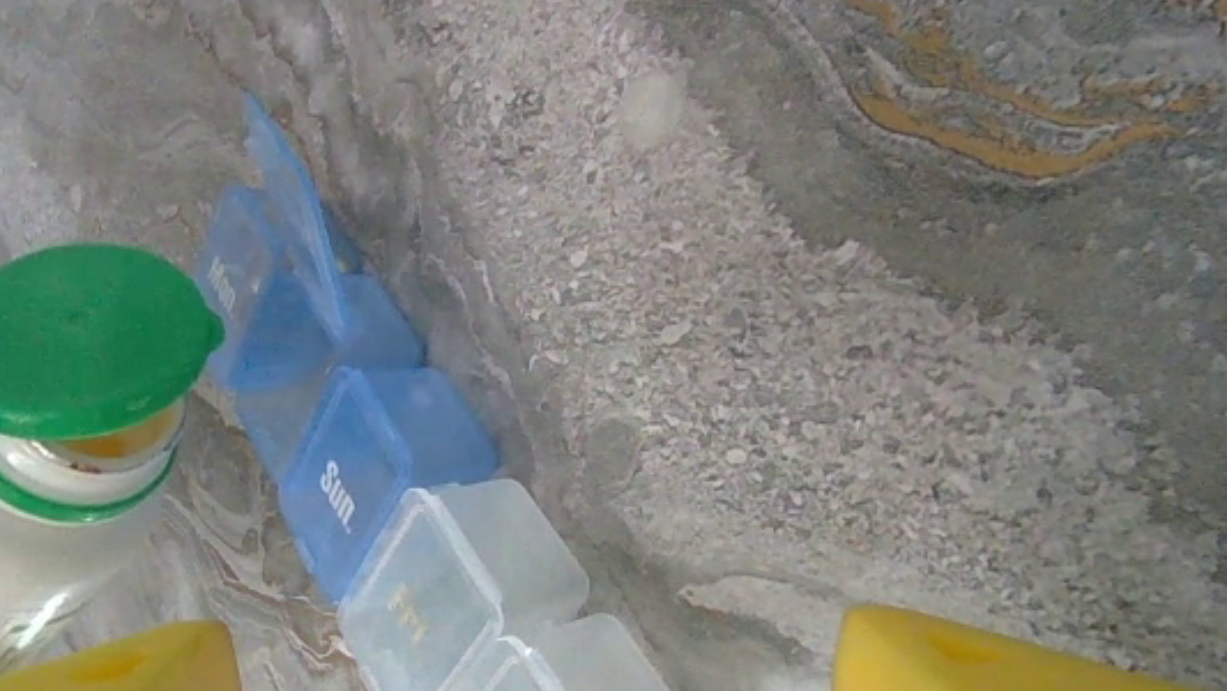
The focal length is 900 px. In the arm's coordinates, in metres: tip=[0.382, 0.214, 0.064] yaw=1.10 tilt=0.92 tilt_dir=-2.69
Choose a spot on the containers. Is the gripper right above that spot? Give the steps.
Containers: at (410, 558)
Where the gripper would land: (775, 580)
Offset right in the image ≈ -0.051 m
Offset up in the image ≈ 0.000 m
Image right, in the arm's axes = (cos(yaw), sin(yaw)) = (cos(1.10), sin(1.10)) = (0.454, 0.891)
Image up, in the arm's axes = (-sin(yaw), cos(yaw)) = (-0.891, 0.454)
Move = offset right · image right + offset up · image up = -0.051 · (0.454, 0.891) + 0.000 · (-0.891, 0.454) = (-0.023, -0.045) m
Goal = tip + move = (0.382, 0.214) + (-0.023, -0.045) = (0.359, 0.169) m
Length of the move = √((-0.023)² + (-0.045)²) = 0.051 m
Lined up (within 0.02 m)? 0.051 ≥ 0.02, so no
